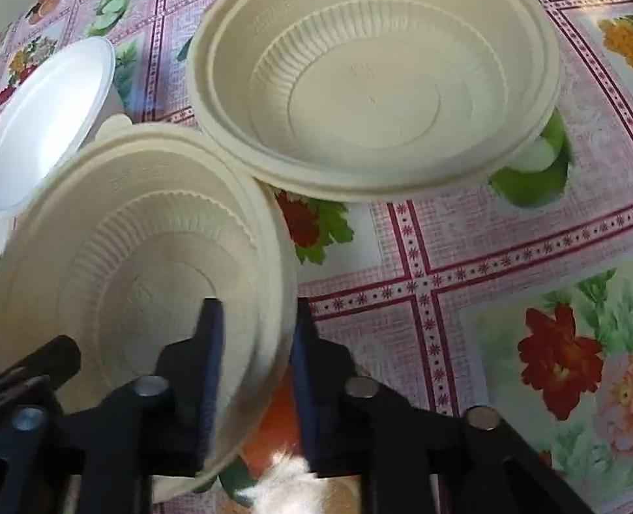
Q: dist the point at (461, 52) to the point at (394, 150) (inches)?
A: 2.4 inches.
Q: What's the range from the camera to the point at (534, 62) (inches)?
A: 4.5 inches.
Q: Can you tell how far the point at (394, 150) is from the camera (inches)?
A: 6.5 inches.
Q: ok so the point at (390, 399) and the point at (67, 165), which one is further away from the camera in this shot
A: The point at (67, 165).
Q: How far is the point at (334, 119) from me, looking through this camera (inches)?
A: 6.9 inches.
